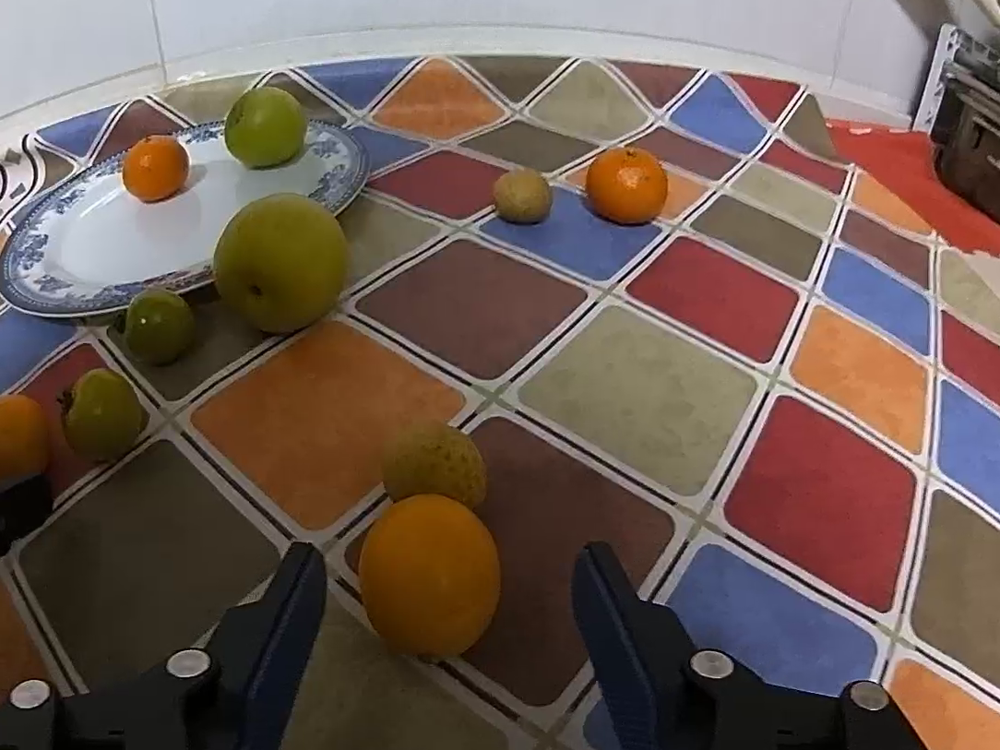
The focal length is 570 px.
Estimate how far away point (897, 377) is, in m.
0.19
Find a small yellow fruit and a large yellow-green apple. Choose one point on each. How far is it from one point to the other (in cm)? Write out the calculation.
Small yellow fruit: pixel (433, 458), depth ≈ 14.2 cm
Large yellow-green apple: pixel (284, 250), depth ≈ 17.9 cm
Offset across the image ≈ 8.2 cm
Depth offset = 17.9 − 14.2 = 3.7 cm
Distance = √(offset across the image² + depth offset²) = √(8.2² + 3.7²) = 9.0 cm
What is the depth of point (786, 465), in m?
0.17
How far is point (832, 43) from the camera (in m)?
0.36
